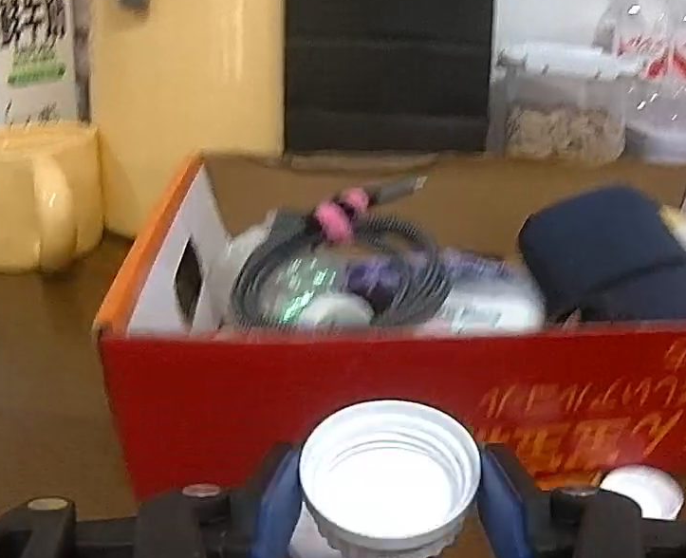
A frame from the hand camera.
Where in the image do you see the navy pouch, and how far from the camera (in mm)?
[617, 258], 291 mm
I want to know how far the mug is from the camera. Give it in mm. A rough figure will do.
402 mm
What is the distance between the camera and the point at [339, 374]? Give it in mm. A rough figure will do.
209 mm
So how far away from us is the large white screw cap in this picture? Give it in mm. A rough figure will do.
140 mm
